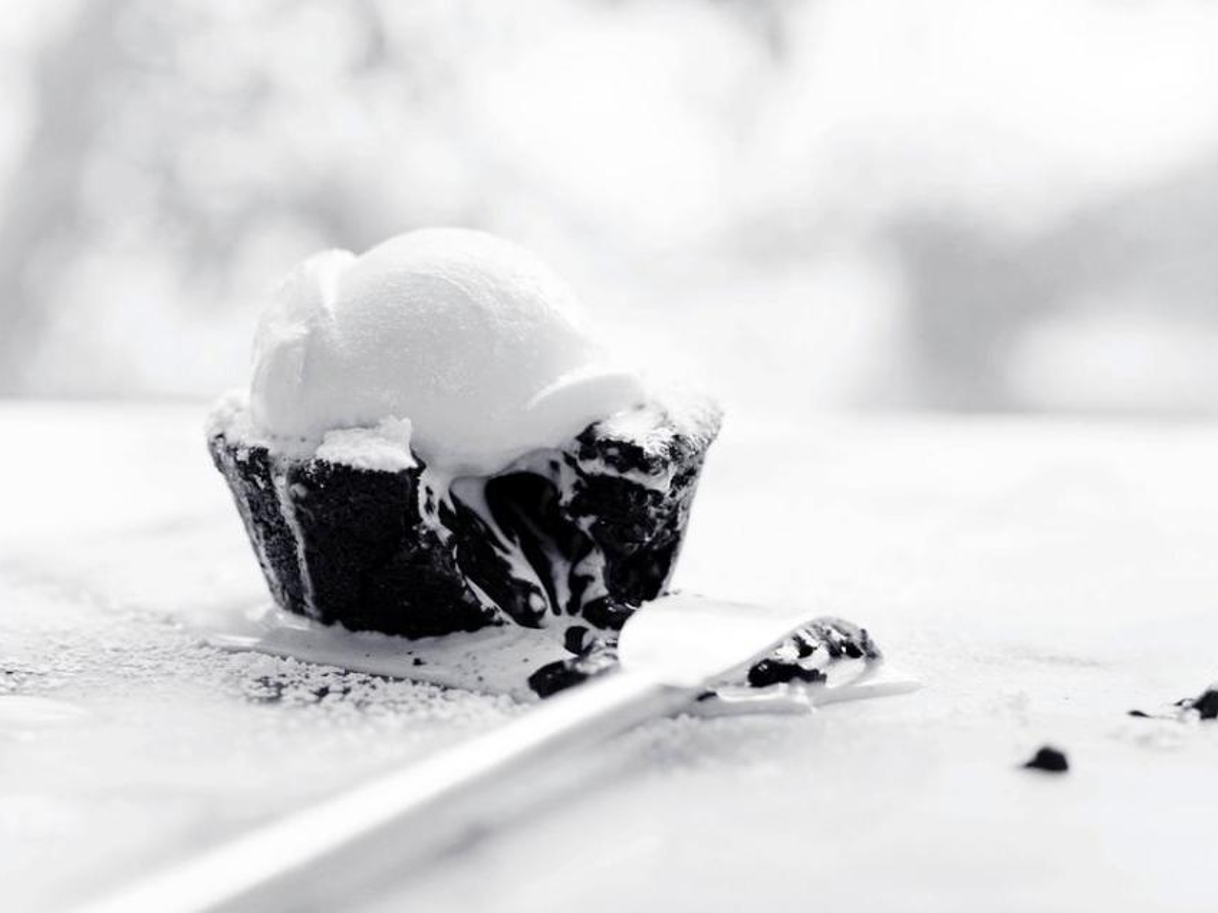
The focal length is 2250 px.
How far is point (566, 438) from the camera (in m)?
0.33
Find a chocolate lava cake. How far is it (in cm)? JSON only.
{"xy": [471, 527], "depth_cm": 32.9}
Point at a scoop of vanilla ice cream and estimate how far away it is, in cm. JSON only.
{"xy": [434, 352], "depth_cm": 33.1}
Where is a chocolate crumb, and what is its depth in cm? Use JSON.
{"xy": [1214, 702], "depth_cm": 29.4}
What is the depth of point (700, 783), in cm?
26.8
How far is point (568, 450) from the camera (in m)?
0.33
